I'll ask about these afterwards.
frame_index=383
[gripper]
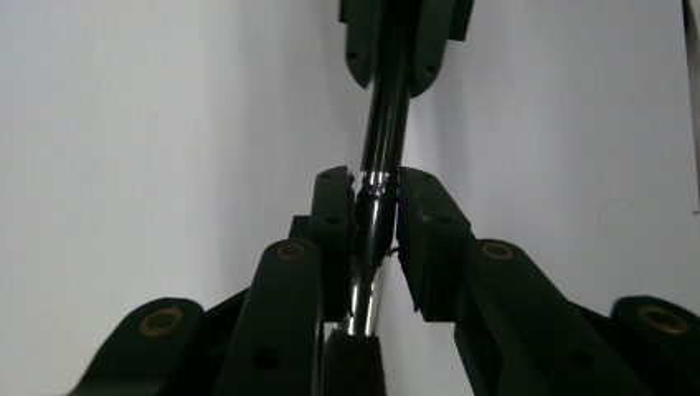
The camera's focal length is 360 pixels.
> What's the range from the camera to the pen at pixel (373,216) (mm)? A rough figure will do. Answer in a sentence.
The distance between the lens and the pen at pixel (373,216) is 94 mm.
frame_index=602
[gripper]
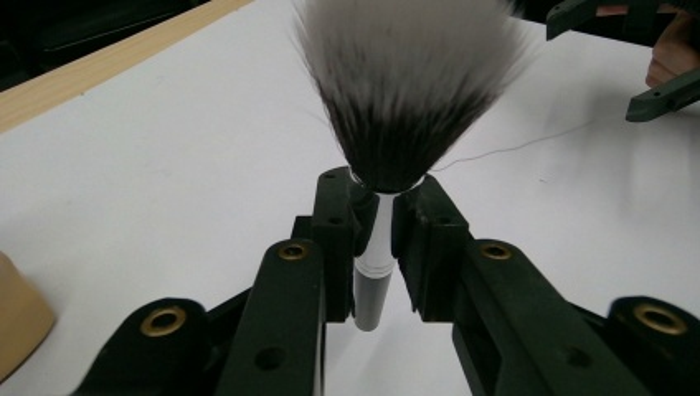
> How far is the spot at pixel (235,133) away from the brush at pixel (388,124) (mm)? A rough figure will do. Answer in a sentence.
Taking depth into account, the spot at pixel (235,133) and the brush at pixel (388,124) are 242 mm apart.
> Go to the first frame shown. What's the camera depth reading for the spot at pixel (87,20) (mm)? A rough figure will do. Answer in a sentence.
Judging by eye, the spot at pixel (87,20) is 184 mm from the camera.
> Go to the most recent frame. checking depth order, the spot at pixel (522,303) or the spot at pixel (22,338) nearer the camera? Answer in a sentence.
Of the spot at pixel (522,303) and the spot at pixel (22,338), the lower depth value goes to the spot at pixel (522,303).
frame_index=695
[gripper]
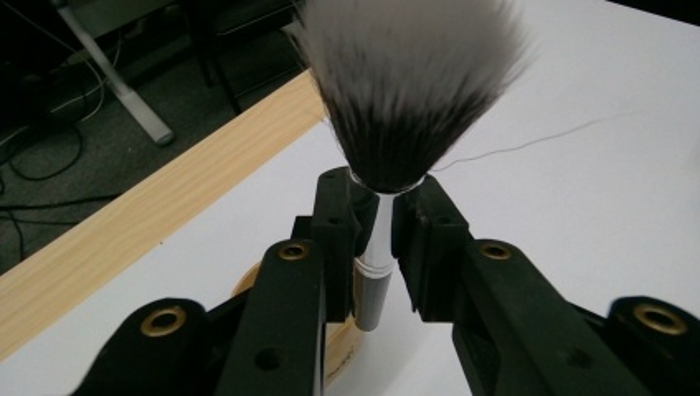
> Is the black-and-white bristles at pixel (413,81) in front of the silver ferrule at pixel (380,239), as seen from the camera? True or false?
True
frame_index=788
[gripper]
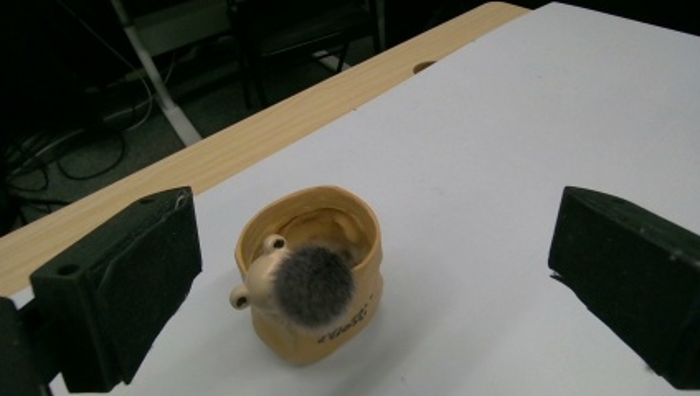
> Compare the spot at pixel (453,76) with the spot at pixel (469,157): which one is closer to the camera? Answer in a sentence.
Measured from the camera, the closer of the spot at pixel (453,76) and the spot at pixel (469,157) is the spot at pixel (469,157).
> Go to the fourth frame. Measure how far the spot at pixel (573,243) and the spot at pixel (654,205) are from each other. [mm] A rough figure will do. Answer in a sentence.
The spot at pixel (654,205) lies at a distance from the spot at pixel (573,243) of about 267 mm.
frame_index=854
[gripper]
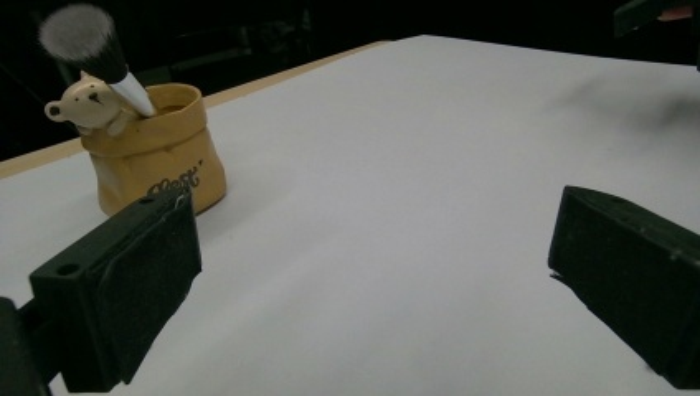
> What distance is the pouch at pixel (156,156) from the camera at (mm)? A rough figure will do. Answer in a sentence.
Along the camera's viewing axis, the pouch at pixel (156,156) is 217 mm out.
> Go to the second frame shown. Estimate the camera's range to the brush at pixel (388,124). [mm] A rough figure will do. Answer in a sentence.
The brush at pixel (388,124) is at a depth of 67 mm.
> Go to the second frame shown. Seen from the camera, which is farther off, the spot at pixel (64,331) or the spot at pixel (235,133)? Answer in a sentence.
Comparing the spot at pixel (235,133) and the spot at pixel (64,331), the more distant object is the spot at pixel (235,133).
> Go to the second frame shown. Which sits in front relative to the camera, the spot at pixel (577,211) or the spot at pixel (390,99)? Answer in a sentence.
Between the spot at pixel (577,211) and the spot at pixel (390,99), the lens is nearest to the spot at pixel (390,99).
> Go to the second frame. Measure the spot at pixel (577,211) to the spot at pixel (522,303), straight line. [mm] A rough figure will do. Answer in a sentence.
The spot at pixel (577,211) and the spot at pixel (522,303) are 227 mm apart.
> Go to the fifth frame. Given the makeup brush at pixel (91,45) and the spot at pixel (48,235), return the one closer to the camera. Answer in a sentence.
Of the spot at pixel (48,235) and the makeup brush at pixel (91,45), the one nearer the lens is the makeup brush at pixel (91,45).
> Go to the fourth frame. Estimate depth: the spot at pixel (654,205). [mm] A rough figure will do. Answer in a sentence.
The image puts the spot at pixel (654,205) at a depth of 278 mm.
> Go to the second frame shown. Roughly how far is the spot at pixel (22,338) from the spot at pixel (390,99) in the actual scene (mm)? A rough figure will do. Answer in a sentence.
As the crow flies, the spot at pixel (22,338) to the spot at pixel (390,99) is 206 mm.
